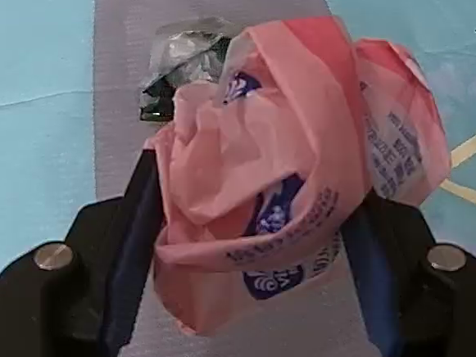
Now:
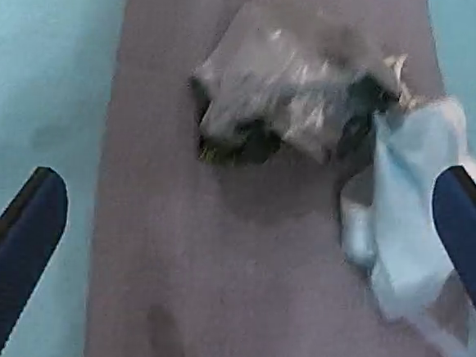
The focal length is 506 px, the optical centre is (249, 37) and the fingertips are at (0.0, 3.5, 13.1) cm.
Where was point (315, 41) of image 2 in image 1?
[185, 31]
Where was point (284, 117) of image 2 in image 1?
[187, 79]
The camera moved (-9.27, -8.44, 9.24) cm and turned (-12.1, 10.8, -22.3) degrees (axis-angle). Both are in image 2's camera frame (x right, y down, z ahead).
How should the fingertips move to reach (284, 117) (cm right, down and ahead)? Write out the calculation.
Match in image 1: (187, 79)
Lens distortion: small
Corrected for the turn = (187, 79) rotated by (12.1, -10.8, 22.3) degrees = (97, -74)
Disparity in y = -74 - 117 = -191 px
Pixels from centre = -74 - 37 = -111 px
Depth = (focal length * move down - pixels from centre * move ahead) / disparity = (506 * (-8.44) - (-111) * 9.24) / (-191) = (-4270.64 - (-1025.64)) / (-191) = -3245 / (-191) = 17.0 cm
Right of the camera = (x - centre x) * depth / focal length = (284 - 249) * 17.0 / 506 = 1.2 cm
Down from the camera = (y - centre y) * depth / focal length = (117 - 37) * 17.0 / 506 = 2.7 cm
Offset = (right, down, depth) - fingertips = (1.2, 2.7, 17.0) - (0.0, 3.5, 13.1) = (1.2, -0.8, 3.9) cm
Between the fingers? no
